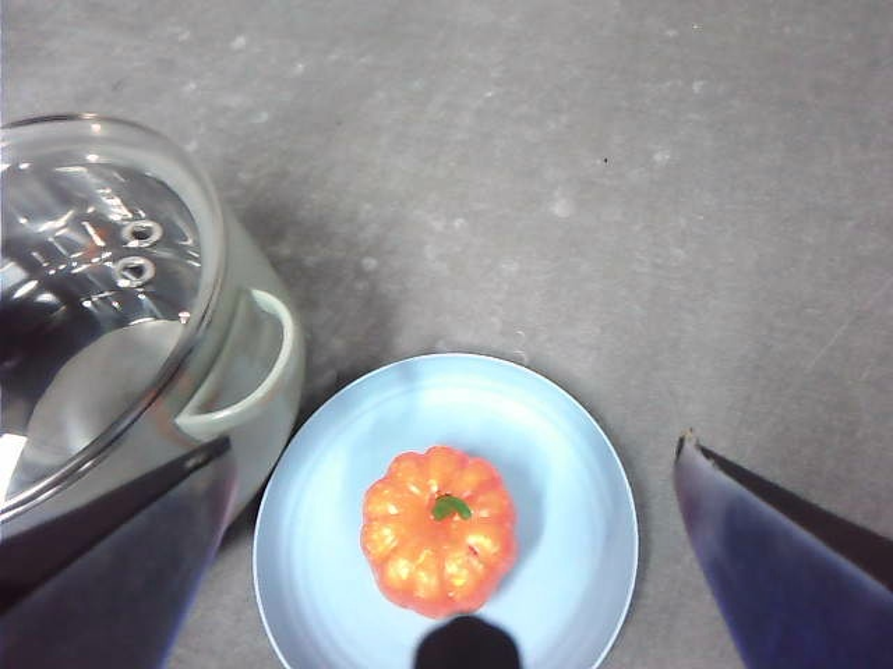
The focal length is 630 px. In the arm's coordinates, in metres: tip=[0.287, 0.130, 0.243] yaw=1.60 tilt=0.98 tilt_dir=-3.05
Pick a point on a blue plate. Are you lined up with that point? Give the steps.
Blue plate: at (563, 600)
Where the gripper would land if it went straight down: (489, 637)
Offset right in the image ≈ 0.039 m
Offset up in the image ≈ 0.017 m
Image right, in the arm's axes = (cos(yaw), sin(yaw)) = (cos(1.60), sin(1.60)) = (-0.029, 1.000)
Image up, in the arm's axes = (-sin(yaw), cos(yaw)) = (-1.000, -0.029)
Move = offset right × image right + offset up × image up = 0.039 × (-0.029, 1.000) + 0.017 × (-1.000, -0.029) = (-0.018, 0.039) m
Target = tip + move = (0.287, 0.130) + (-0.018, 0.039) = (0.269, 0.169) m
Distance to move = √((-0.018)² + 0.039²) = 0.043 m
Lined up (within 0.02 m)? 0.043 ≥ 0.02, so no
